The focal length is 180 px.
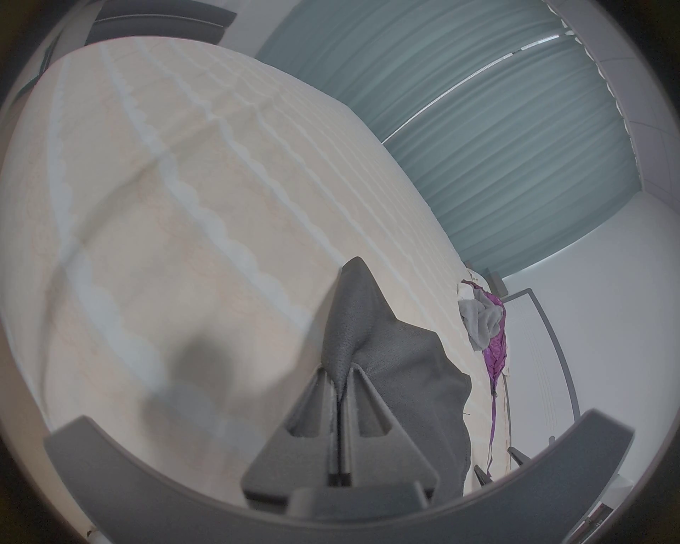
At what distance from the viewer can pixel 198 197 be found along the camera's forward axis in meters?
0.099

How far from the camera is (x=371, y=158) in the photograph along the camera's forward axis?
1.632ft

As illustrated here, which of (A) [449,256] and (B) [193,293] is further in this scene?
(A) [449,256]

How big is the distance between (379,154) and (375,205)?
0.509 metres

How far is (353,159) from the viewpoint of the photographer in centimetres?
36.2

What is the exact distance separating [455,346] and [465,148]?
59.81 inches

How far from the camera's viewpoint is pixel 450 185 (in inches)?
50.38

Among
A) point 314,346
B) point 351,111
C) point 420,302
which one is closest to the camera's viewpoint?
point 314,346

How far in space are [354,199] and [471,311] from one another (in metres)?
0.478

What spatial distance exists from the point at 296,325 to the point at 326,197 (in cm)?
15.7

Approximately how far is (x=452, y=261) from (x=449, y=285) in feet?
1.126

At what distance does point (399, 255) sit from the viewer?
0.967 ft

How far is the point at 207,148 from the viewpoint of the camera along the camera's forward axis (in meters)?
0.115

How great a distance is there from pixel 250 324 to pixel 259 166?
145mm

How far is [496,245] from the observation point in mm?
1374

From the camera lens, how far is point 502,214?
1204 mm

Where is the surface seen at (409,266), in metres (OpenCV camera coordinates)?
(0.122, -0.011, 0.310)

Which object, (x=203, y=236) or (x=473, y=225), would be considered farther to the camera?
(x=473, y=225)

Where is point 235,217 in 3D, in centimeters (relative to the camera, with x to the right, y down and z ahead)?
(-7.3, -3.9, 11.6)

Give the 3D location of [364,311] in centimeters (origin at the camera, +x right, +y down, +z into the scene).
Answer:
(1.8, 3.0, 13.7)

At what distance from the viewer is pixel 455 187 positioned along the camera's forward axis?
127.1cm

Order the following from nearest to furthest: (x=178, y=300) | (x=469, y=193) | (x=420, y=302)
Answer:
(x=178, y=300)
(x=420, y=302)
(x=469, y=193)

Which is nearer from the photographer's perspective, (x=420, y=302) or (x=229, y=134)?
(x=229, y=134)
